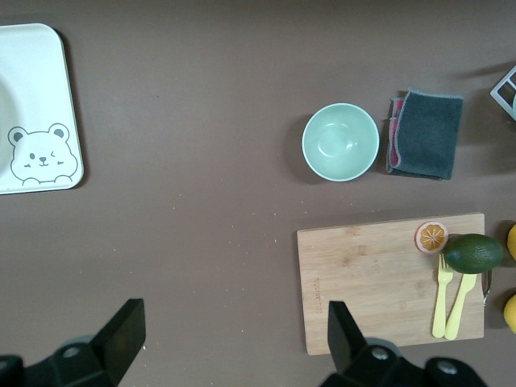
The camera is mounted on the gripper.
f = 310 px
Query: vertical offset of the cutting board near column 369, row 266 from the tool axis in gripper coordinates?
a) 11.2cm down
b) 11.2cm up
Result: a
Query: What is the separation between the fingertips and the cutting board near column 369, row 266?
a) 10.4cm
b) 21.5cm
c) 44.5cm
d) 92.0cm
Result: c
